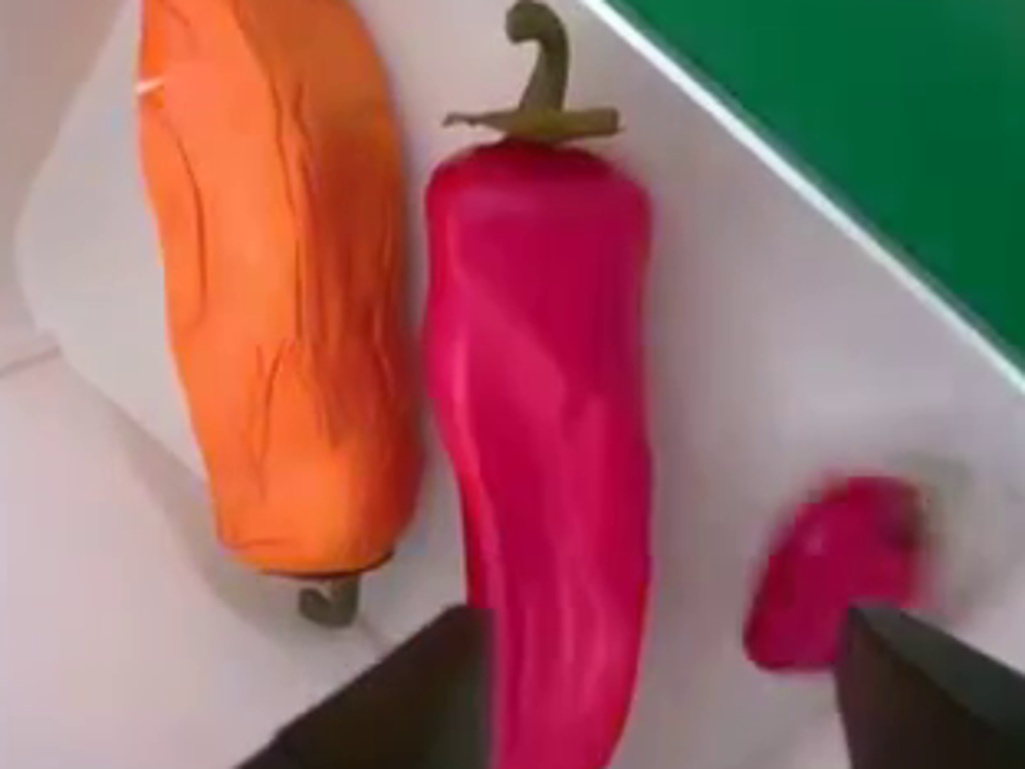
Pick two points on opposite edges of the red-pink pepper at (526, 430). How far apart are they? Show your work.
Real size ~ 3.4 cm
Edge pixels: (441, 430), (645, 430)
Size in the image = 645 - 441 = 204 px
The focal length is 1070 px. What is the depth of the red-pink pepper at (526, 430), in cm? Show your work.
Depth = focal length * real size / size in the image = 1070 * 3.4 / 204 = 17.8 cm
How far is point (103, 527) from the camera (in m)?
0.206
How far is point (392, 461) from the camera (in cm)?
18.7
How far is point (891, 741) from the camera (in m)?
0.099
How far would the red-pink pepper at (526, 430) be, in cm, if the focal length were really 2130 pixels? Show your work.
Depth = focal length * real size / size in the image = 2130 * 3.4 / 204 = 35.5 cm
